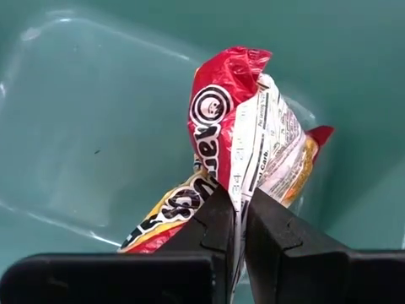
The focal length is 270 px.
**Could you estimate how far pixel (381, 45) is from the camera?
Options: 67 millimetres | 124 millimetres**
124 millimetres

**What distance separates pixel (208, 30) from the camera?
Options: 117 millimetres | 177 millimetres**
177 millimetres

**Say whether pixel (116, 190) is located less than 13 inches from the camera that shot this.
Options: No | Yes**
Yes

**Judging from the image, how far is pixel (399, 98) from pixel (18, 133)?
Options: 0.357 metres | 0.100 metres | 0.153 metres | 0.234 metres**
0.234 metres

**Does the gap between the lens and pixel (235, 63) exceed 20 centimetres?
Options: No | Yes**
No

